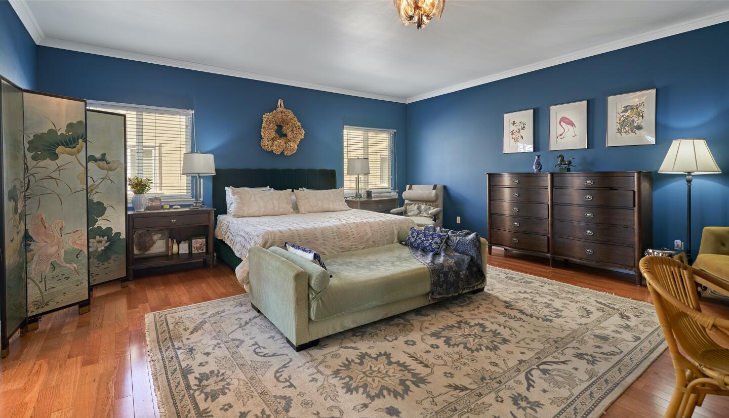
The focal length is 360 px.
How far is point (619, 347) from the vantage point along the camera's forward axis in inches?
94.0

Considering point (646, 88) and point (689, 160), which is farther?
point (646, 88)

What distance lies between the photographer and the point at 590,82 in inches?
177

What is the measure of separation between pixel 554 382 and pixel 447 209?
4650 mm

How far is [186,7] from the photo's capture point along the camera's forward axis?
10.5 ft

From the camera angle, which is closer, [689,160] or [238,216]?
[689,160]

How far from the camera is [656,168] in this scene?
3990mm

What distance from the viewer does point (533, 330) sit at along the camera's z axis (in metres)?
2.66

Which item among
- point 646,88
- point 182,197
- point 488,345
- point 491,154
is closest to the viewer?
point 488,345

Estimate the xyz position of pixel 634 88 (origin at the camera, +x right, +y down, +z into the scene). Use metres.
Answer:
(3.12, -1.39, 4.12)

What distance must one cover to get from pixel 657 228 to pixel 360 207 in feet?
12.8

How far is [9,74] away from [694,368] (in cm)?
481

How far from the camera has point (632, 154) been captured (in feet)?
13.7

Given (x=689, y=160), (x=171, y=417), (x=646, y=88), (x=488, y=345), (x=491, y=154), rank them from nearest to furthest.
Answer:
(x=171, y=417) → (x=488, y=345) → (x=689, y=160) → (x=646, y=88) → (x=491, y=154)

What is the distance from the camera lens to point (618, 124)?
425 centimetres

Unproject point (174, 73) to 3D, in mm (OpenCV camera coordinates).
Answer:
(-2488, -1784, 4680)

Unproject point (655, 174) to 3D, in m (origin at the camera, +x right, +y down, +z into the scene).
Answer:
(3.26, -0.38, 4.00)

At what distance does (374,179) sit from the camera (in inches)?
271

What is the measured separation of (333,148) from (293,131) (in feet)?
2.92

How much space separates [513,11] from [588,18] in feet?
2.78

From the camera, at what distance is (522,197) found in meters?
4.76

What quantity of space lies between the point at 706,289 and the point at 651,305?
1.86 feet

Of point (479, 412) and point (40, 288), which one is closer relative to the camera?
point (479, 412)
